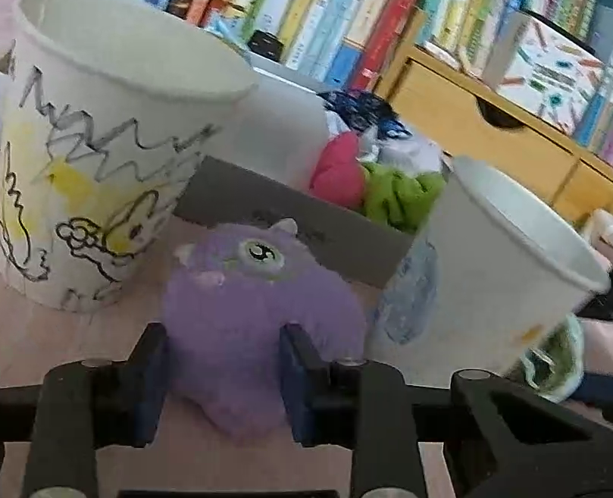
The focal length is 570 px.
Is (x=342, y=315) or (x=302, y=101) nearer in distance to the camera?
(x=342, y=315)

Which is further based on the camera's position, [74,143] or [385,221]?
[385,221]

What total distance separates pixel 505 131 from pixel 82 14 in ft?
1.669

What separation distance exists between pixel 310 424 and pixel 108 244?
9.1 cm

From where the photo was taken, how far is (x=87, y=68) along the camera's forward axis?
0.405ft

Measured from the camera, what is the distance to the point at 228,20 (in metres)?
0.546

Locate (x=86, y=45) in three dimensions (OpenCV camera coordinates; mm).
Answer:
(-71, -67, 167)

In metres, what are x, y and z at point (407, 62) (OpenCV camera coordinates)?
(0.106, -0.186, 0.547)

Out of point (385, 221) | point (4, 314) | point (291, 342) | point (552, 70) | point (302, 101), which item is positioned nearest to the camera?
point (291, 342)

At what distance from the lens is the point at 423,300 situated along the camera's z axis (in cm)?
19.4

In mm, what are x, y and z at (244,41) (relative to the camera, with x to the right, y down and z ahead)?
(-62, -217, 563)

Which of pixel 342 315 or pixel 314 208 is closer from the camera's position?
pixel 342 315

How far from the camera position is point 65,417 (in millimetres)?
78

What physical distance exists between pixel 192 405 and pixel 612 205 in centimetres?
63.3

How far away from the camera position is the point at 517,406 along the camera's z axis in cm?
9.0

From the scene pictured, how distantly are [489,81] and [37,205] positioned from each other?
55.4 cm

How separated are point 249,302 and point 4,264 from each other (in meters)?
0.093

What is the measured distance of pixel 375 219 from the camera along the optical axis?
0.893 ft

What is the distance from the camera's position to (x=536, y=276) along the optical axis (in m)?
0.170

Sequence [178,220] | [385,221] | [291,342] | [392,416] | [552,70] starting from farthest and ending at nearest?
1. [552,70]
2. [385,221]
3. [178,220]
4. [291,342]
5. [392,416]

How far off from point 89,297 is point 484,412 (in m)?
0.135

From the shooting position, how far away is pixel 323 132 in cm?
30.2

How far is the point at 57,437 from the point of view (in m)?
0.073
